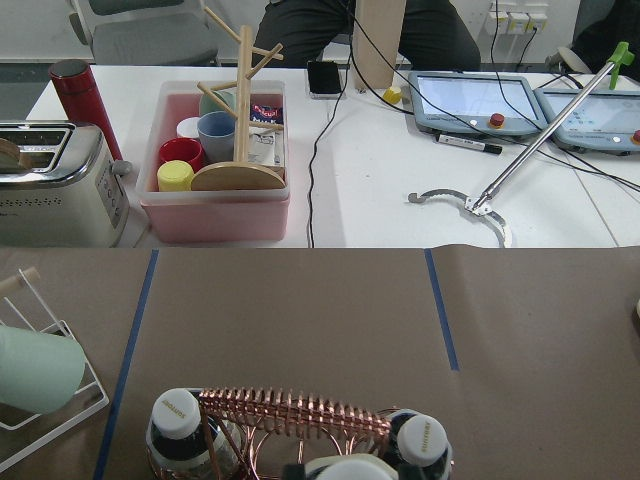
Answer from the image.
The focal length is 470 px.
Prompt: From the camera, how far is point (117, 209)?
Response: Approx. 771 mm

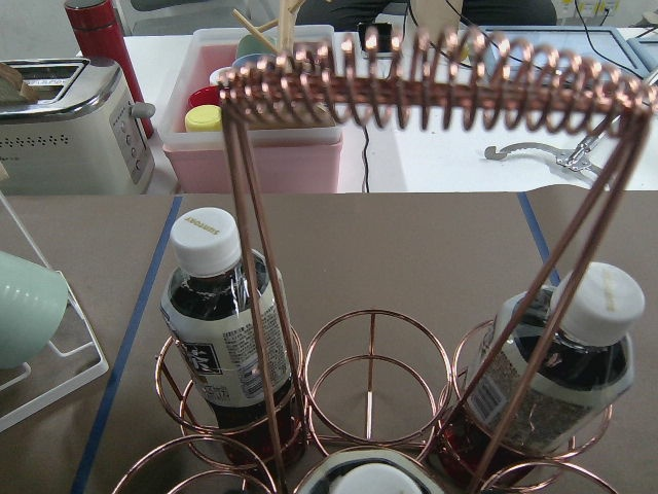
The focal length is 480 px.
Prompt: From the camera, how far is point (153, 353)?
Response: Approx. 420 mm

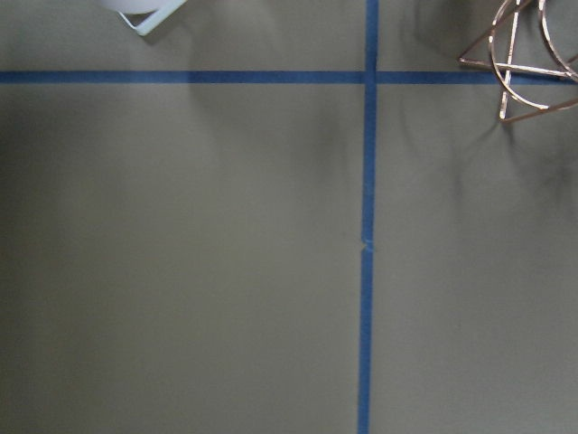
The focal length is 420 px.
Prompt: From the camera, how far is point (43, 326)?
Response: Approx. 350 mm

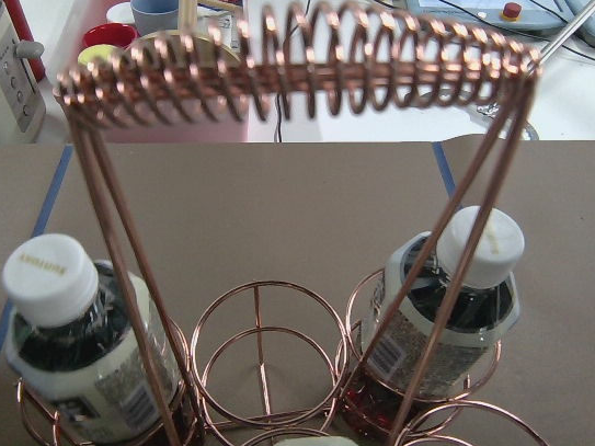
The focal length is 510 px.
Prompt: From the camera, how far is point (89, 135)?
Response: Approx. 124 mm

